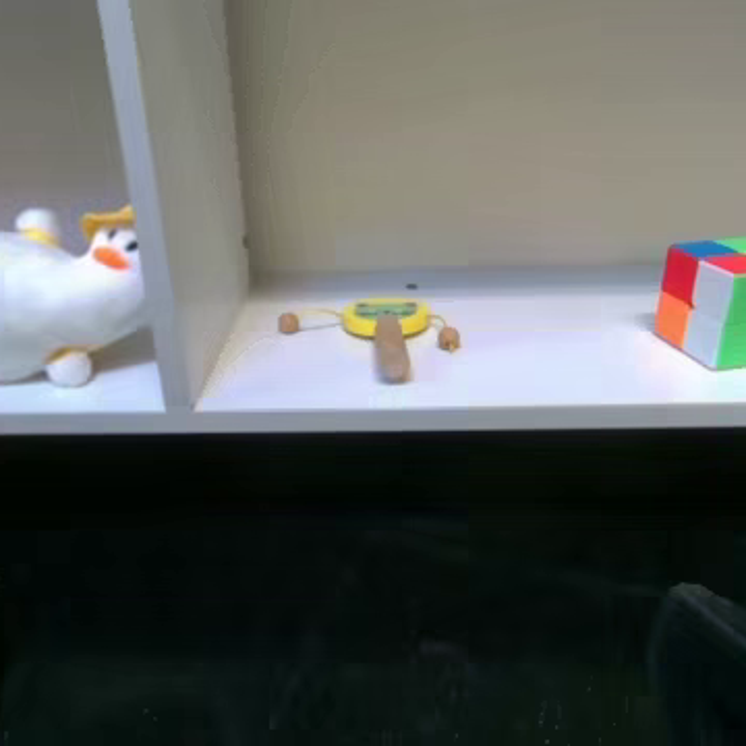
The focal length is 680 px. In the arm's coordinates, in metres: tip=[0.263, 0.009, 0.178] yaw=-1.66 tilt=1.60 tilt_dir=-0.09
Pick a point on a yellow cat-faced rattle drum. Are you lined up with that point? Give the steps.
Yellow cat-faced rattle drum: pixel (384, 320)
Where the gripper would land, going straight down: below the picture
Offset right in the picture ~ 0.020 m
Offset up in the picture ~ 0.273 m
Picture right, in the arm's axes = (cos(yaw), sin(yaw)) = (cos(-1.66), sin(-1.66)) = (-0.089, -0.996)
Picture up, in the arm's axes = (-sin(yaw), cos(yaw)) = (0.996, -0.089)
Move = offset right * picture right + offset up * picture up = 0.020 * (-0.089, -0.996) + 0.273 * (0.996, -0.089) = (0.270, -0.044) m
Goal = tip + move = (0.263, 0.009) + (0.270, -0.044) = (0.533, -0.035) m
Length of the move = sqrt(0.270**2 + (-0.044)**2) = 0.274 m
Lined up (within 0.02 m)? 0.274 >= 0.02, so no
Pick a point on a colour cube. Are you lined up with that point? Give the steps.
Colour cube: pixel (742, 287)
Where the gripper would land, going straight down: below the picture
Offset right in the picture ~ 0.183 m
Offset up in the picture ~ 0.224 m
Picture right, in the arm's axes = (cos(yaw), sin(yaw)) = (cos(-1.66), sin(-1.66)) = (-0.089, -0.996)
Picture up, in the arm's axes = (-sin(yaw), cos(yaw)) = (0.996, -0.089)
Move = offset right * picture right + offset up * picture up = 0.183 * (-0.089, -0.996) + 0.224 * (0.996, -0.089) = (0.207, -0.202) m
Goal = tip + move = (0.263, 0.009) + (0.207, -0.202) = (0.470, -0.193) m
Length of the move = sqrt(0.207**2 + (-0.202)**2) = 0.289 m
Lined up (within 0.02 m)? 0.289 >= 0.02, so no
